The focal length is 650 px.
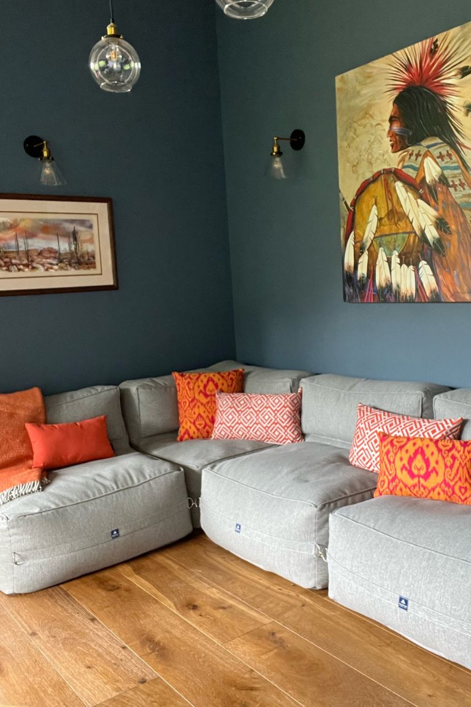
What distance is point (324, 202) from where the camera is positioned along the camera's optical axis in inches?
146

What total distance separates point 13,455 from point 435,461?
2032 mm

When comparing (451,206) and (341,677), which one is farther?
(451,206)

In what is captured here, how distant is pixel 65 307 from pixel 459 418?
230 centimetres

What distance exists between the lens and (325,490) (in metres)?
2.66

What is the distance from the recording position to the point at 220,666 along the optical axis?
219cm

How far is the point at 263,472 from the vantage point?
115 inches

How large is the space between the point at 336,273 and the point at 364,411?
3.11ft

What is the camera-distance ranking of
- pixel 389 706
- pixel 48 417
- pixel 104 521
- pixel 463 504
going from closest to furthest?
pixel 389 706
pixel 463 504
pixel 104 521
pixel 48 417

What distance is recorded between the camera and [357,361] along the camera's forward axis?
3639 millimetres

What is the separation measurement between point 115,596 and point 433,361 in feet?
6.09

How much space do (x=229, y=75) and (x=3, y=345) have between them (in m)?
2.28

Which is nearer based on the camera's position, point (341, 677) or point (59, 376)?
point (341, 677)

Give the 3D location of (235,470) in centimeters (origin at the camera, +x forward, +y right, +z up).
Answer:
(304, 0, -55)

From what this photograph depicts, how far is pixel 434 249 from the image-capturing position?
310 cm

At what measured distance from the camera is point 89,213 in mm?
3850

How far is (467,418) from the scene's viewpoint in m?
2.75

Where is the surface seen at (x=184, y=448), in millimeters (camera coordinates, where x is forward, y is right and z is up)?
(3486, -276, -510)

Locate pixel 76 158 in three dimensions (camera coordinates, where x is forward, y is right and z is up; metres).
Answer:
(3.80, -0.94, 1.14)

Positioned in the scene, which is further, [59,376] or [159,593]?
[59,376]

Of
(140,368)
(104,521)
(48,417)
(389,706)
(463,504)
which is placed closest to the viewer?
(389,706)

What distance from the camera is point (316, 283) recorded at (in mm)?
3832

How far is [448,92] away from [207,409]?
2.04m
